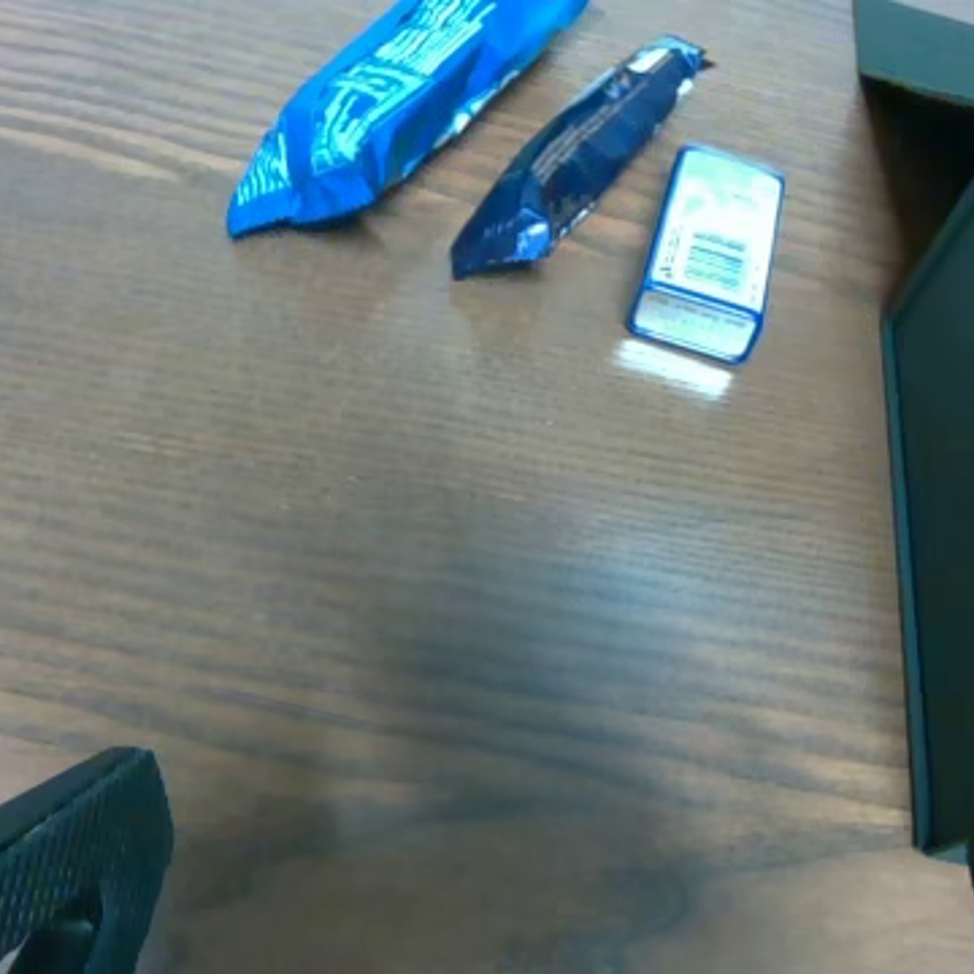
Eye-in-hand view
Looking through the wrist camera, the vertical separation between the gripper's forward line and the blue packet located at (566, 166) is 1.6 inches up.
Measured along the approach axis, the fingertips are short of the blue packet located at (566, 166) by 8.8 inches.
